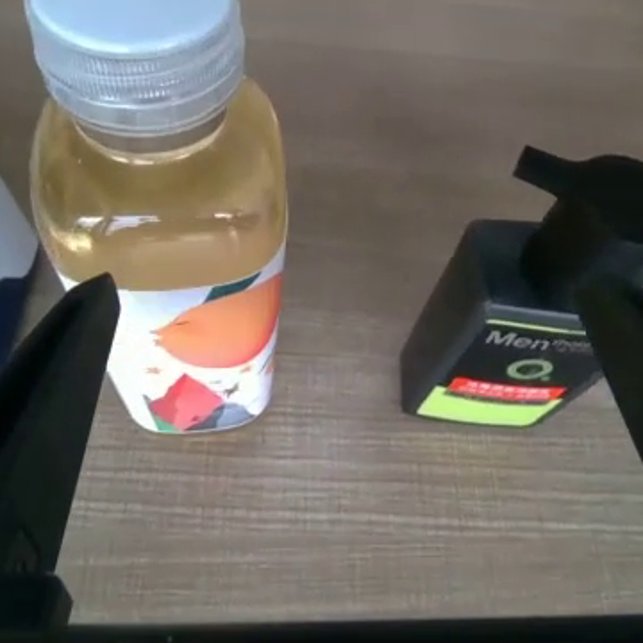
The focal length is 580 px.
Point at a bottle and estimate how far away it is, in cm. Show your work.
Pixel: (159, 202)
Endpoints: (35, 219), (287, 211)
Size in the image = √((287 − 35)² + (219 − 211)²) = 252 px
Actual size ≈ 5.8 cm
Depth = focal length × actual size ÷ size in the image = 580 × 5.8 ÷ 252 = 13.3 cm
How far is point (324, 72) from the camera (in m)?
0.371
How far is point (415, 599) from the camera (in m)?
0.220
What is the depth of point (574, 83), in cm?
39.1
